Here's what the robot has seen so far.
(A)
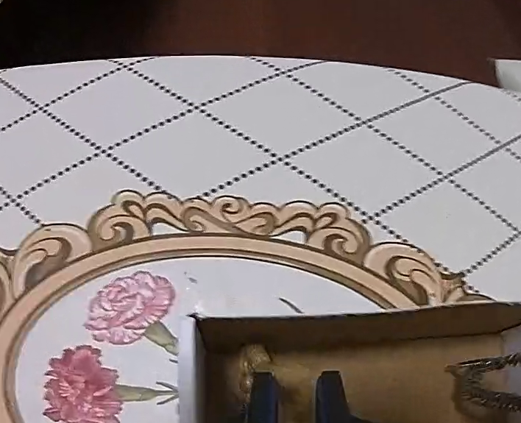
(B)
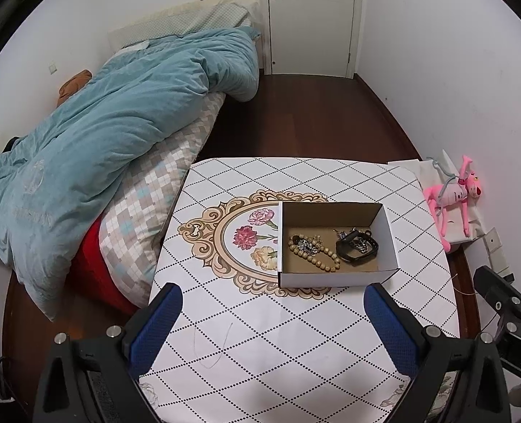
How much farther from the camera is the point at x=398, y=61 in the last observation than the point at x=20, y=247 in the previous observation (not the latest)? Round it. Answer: 32 inches
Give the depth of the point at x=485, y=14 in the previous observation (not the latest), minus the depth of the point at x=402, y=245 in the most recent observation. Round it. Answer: 28 inches
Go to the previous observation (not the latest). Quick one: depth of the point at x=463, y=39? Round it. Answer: 40 inches
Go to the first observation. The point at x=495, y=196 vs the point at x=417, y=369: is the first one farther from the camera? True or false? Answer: true
